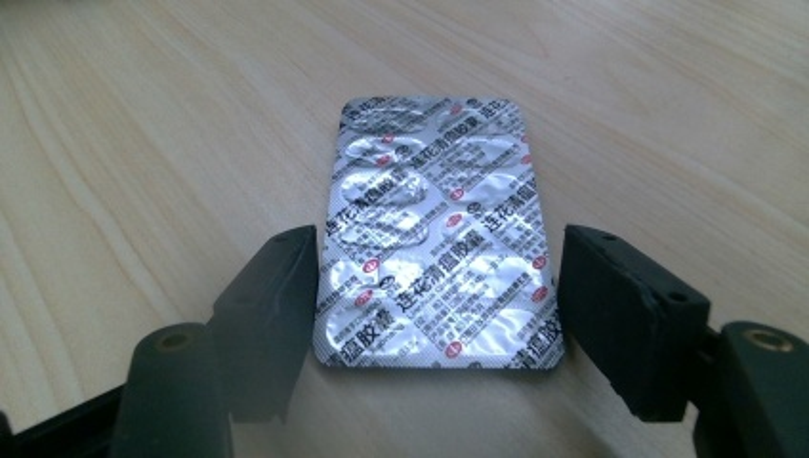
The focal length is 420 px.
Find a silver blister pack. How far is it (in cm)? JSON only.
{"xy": [435, 294], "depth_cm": 8.8}
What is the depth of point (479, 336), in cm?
8.4
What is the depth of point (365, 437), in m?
0.09
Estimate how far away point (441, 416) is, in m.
0.10
